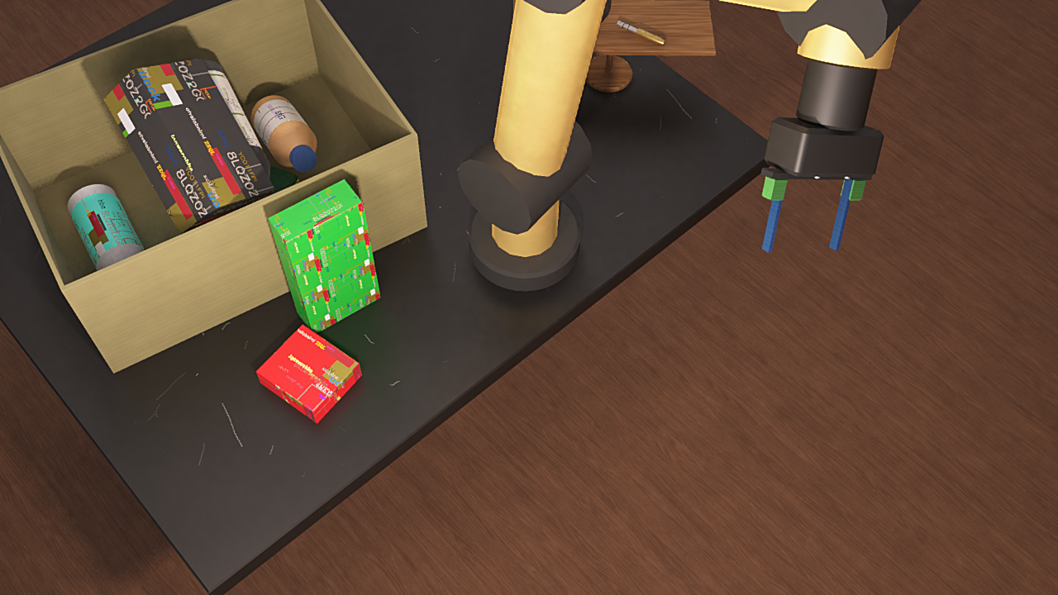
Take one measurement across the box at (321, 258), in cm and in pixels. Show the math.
Actual size ≈ 9.7 cm
Opposite edges: (285, 270), (370, 243)
Size in pixels = sqrt((370 - 285)^2 + (270 - 243)^2) = 89 px
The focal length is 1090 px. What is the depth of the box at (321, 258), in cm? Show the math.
Distance from the camera = focal length * actual size / size in pixels = 1090 * 9.7 / 89 = 118.8 cm
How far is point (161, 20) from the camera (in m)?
1.532
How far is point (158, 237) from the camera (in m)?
1.326
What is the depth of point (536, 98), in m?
1.037
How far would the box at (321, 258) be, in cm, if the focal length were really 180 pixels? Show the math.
Distance from the camera = focal length * actual size / size in pixels = 180 * 9.7 / 89 = 19.6 cm
